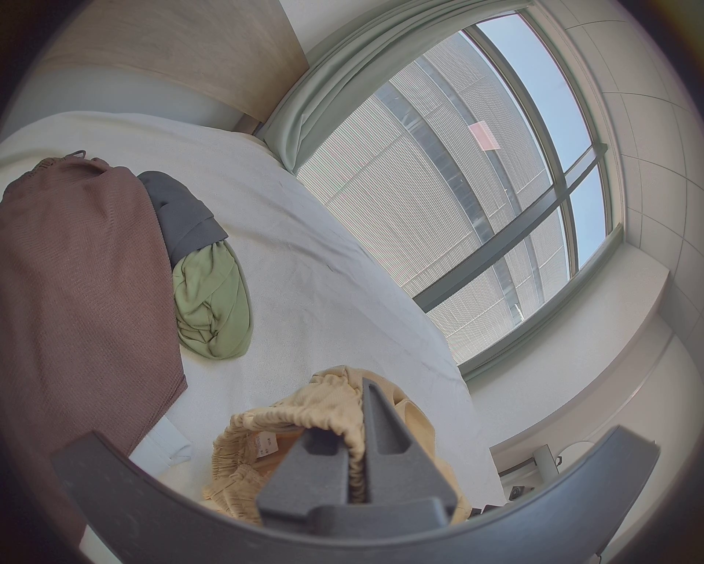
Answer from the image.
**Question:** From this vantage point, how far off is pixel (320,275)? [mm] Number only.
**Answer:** 467

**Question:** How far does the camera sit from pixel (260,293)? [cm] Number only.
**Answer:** 27.7

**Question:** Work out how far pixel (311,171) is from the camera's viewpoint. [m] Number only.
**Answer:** 1.009

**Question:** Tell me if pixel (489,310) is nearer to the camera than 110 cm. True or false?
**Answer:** false

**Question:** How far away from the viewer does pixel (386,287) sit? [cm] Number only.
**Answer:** 94.1

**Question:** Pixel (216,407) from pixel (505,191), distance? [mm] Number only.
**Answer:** 1787

